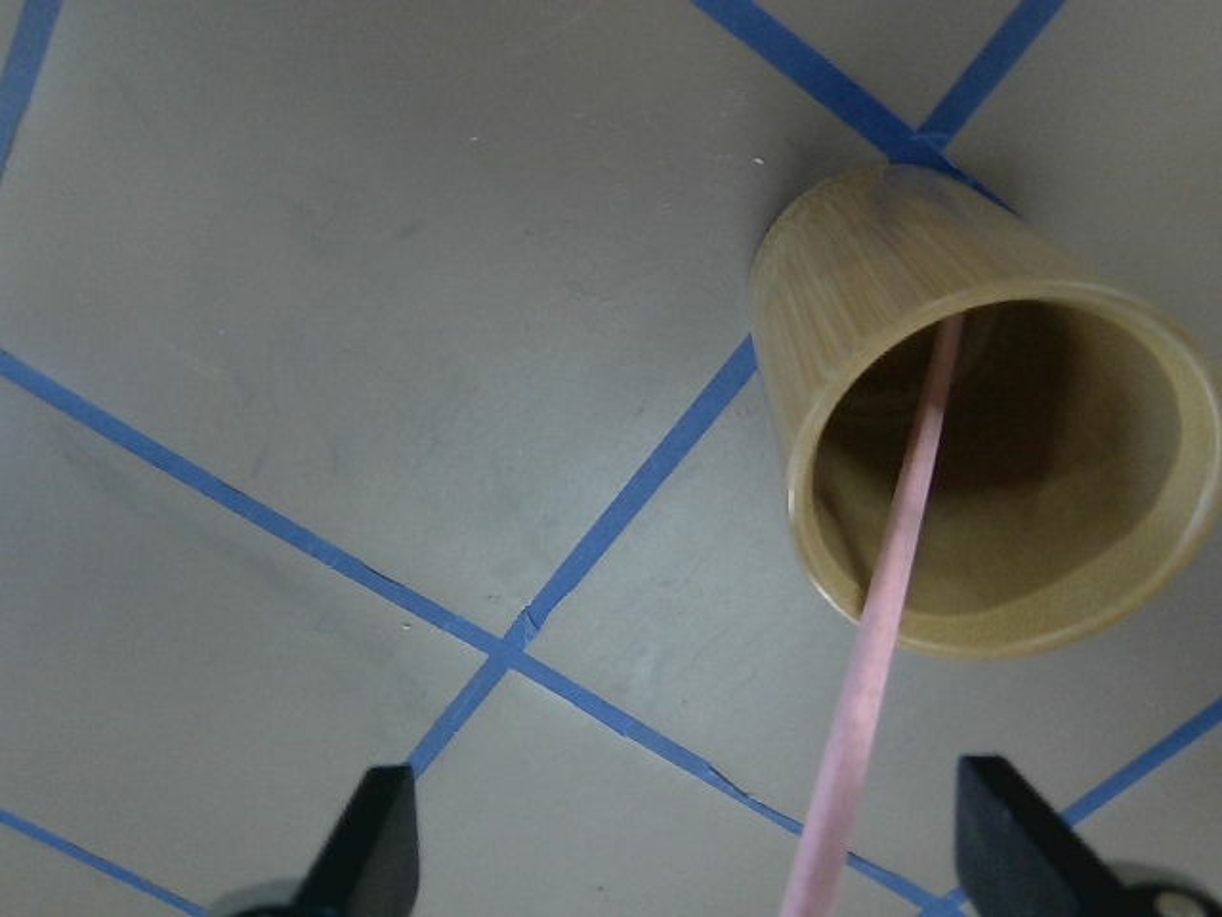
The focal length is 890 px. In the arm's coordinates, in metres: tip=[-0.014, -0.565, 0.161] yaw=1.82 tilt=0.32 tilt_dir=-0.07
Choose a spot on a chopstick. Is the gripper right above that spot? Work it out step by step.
Chopstick: at (894, 593)
Spot straight below the gripper: (696, 436)
Offset right in the image ≈ 0.043 m
Offset up in the image ≈ 0.018 m (as if seen from straight overhead; perspective puts the point's pixel below the landing spot)
Image right, in the arm's axes = (cos(yaw), sin(yaw)) = (cos(1.82), sin(1.82)) = (-0.247, 0.969)
Image up, in the arm's axes = (-sin(yaw), cos(yaw)) = (-0.969, -0.247)
Move = offset right × image right + offset up × image up = 0.043 × (-0.247, 0.969) + 0.018 × (-0.969, -0.247) = (-0.028, 0.037) m
New position = tip + move = (-0.014, -0.565) + (-0.028, 0.037) = (-0.042, -0.528) m
Length of the move = √((-0.028)² + 0.037²) = 0.046 m
Lined up (within 0.02 m)? 0.046 ≥ 0.02, so no
